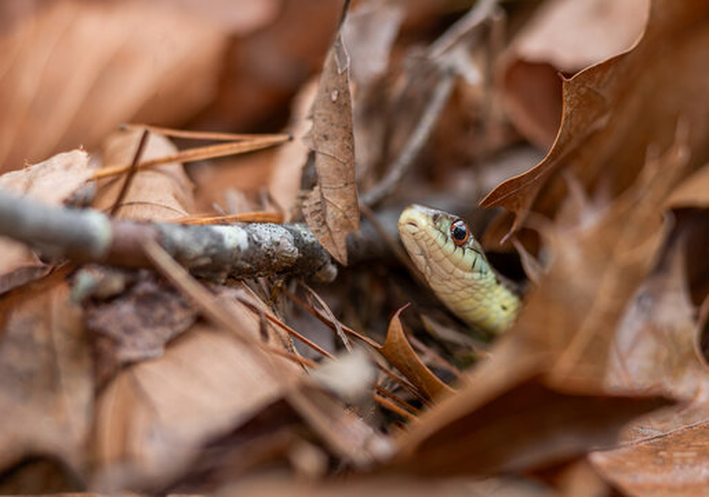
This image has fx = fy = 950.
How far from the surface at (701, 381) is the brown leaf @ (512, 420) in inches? 3.2
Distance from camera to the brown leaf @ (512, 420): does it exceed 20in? No.
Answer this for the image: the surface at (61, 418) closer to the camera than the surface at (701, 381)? Yes.
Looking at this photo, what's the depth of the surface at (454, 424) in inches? 6.5
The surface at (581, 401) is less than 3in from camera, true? No.
